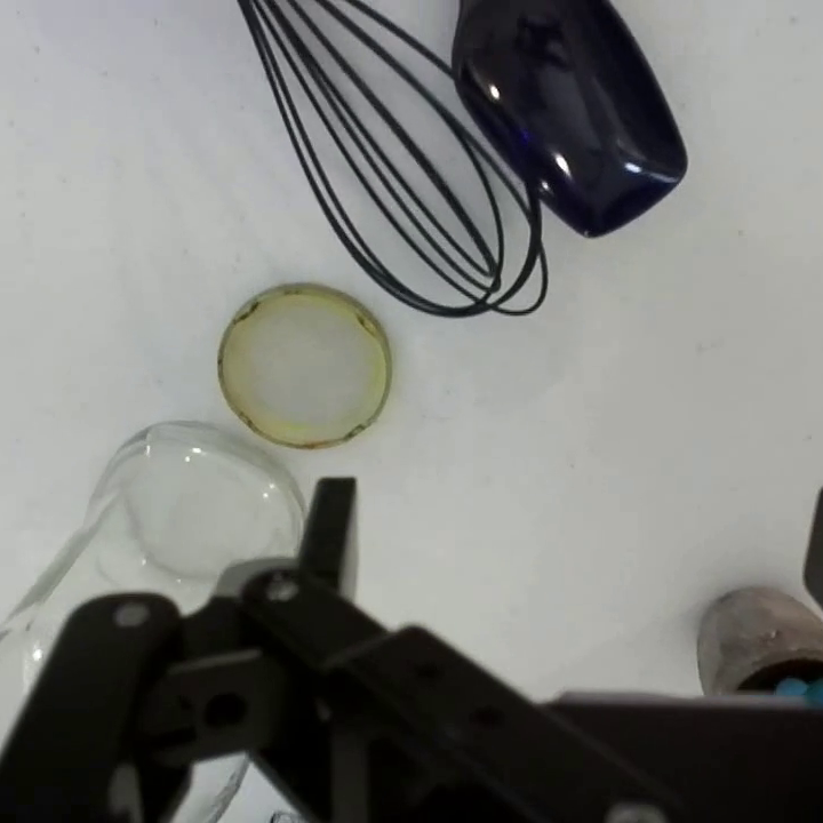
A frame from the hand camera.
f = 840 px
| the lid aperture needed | 67 mm. |
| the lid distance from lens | 331 mm. |
